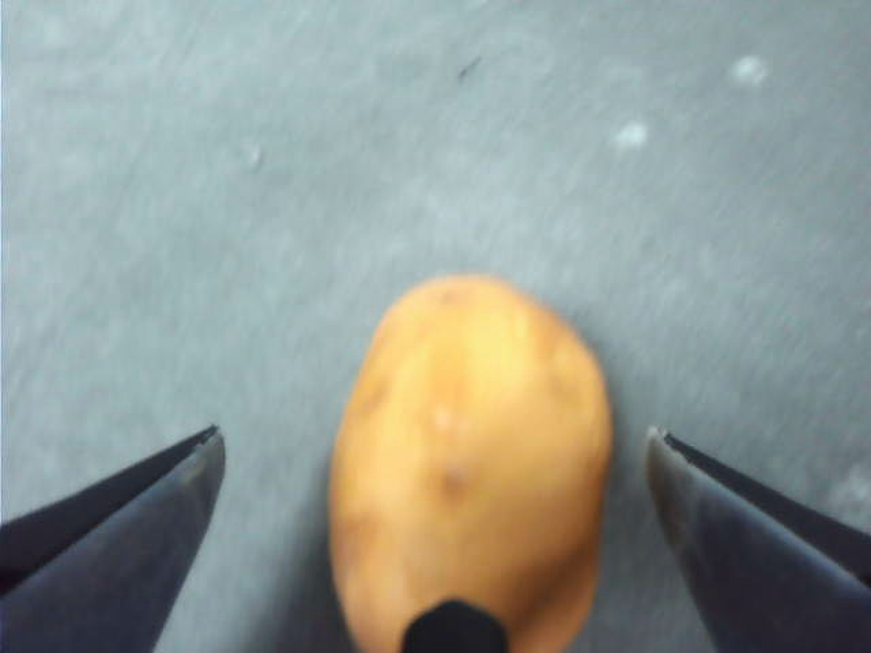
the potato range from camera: 11.2 centimetres
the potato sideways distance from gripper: Right: 0.5 centimetres
